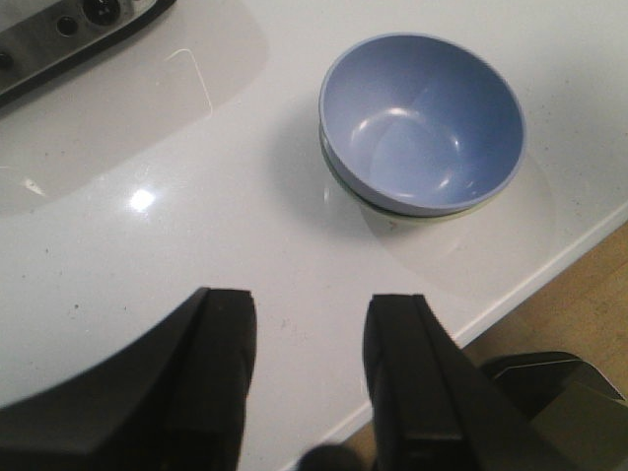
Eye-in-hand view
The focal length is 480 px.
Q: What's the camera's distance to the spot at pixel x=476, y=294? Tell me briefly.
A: I'd say 33.9 cm.
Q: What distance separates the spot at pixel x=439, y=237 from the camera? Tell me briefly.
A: 35.3 cm, roughly.
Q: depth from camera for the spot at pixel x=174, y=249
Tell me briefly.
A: Roughly 36.2 cm.
